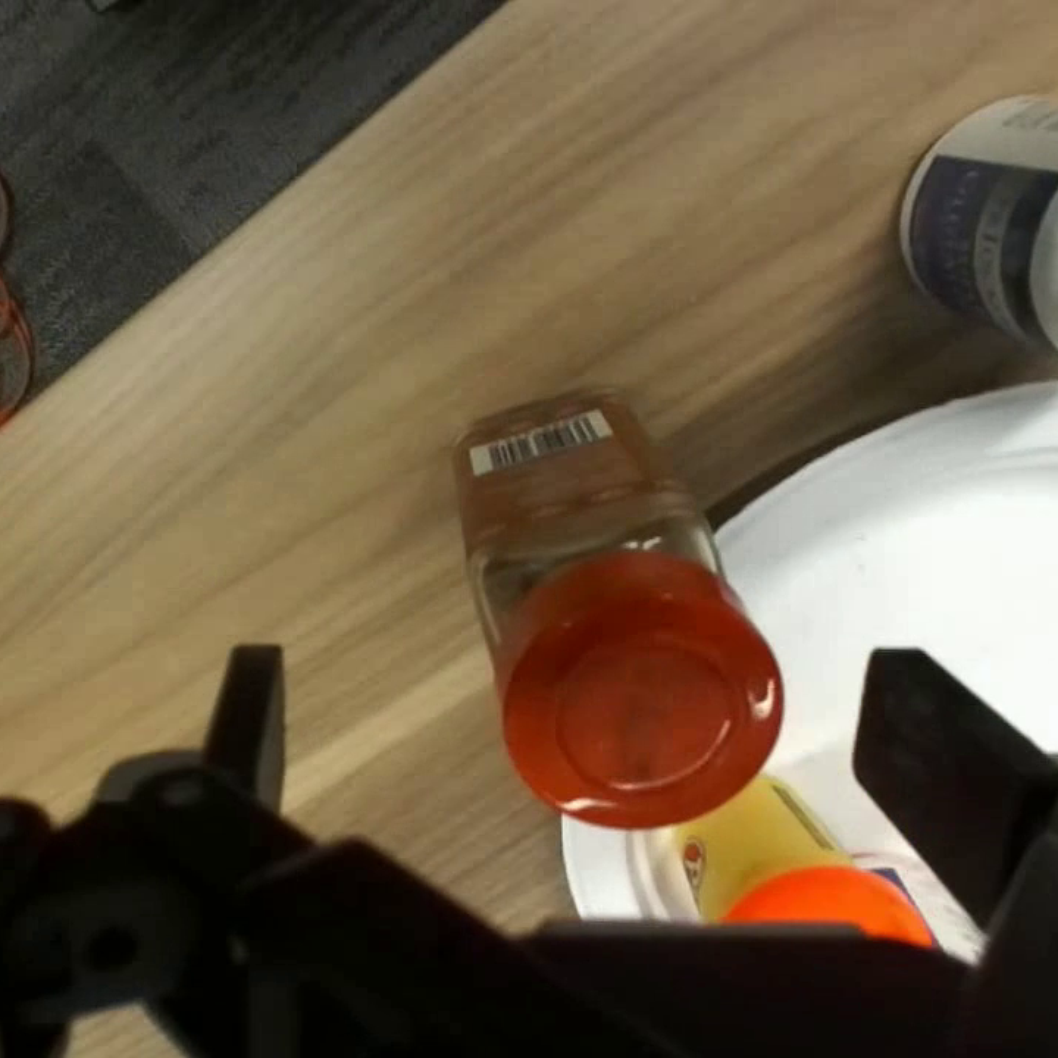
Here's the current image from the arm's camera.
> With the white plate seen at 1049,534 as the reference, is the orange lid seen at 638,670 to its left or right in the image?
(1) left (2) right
(1) left
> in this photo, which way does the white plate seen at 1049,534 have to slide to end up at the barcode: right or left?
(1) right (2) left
(2) left
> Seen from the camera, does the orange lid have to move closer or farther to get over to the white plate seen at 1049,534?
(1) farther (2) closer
(1) farther
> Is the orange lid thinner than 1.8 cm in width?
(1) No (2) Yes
(1) No
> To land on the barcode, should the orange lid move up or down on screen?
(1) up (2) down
(1) up
